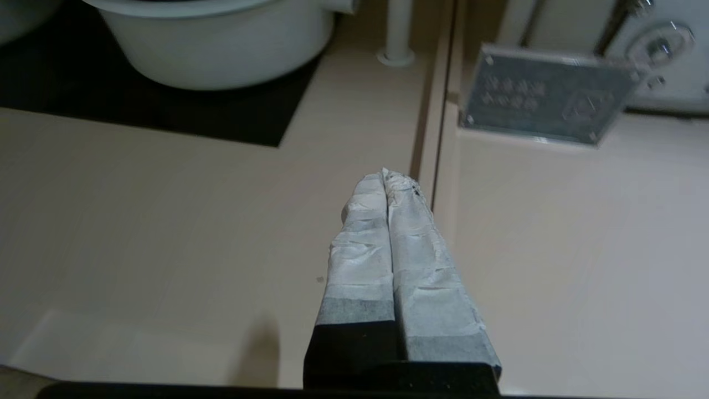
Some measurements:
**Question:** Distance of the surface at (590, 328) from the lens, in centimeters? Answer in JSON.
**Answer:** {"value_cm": 27.5}

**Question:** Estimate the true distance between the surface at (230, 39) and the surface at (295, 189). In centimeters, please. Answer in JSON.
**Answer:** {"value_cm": 20.5}

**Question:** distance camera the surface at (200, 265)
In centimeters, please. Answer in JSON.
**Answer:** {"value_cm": 31.3}

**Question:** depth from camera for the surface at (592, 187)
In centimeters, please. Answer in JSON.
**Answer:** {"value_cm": 36.0}

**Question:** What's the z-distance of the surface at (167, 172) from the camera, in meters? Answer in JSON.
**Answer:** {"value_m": 0.380}

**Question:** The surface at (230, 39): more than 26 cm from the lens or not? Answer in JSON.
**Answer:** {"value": true}

